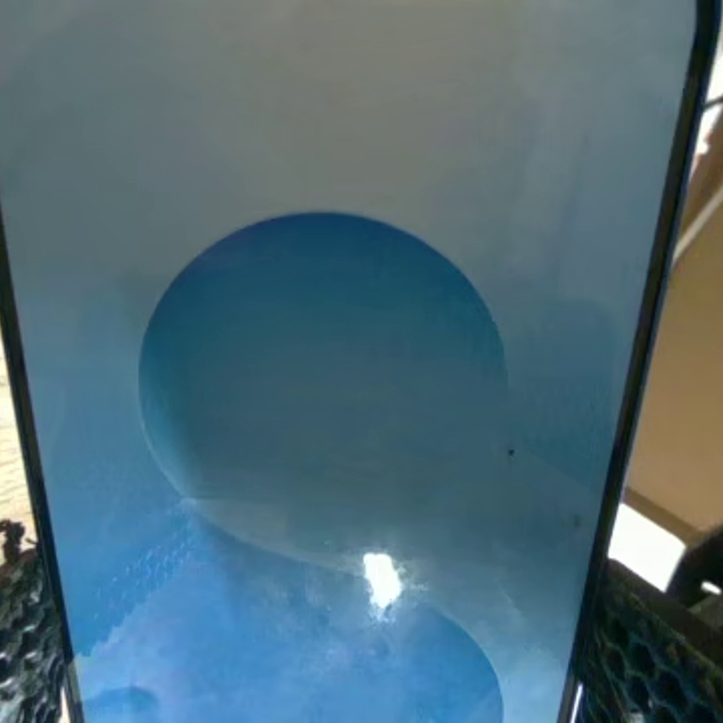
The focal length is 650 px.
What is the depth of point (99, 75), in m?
0.070
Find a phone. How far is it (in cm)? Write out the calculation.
Location: (322, 362)
Edges: (9, 361), (647, 361)
Span in pixels = 647 - 9 = 638 px
True span ≈ 7.8 cm
Depth = focal length × true span / span in pixels = 650 × 7.8 / 638 = 7.9 cm
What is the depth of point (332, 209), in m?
0.075
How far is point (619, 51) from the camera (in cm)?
6.7
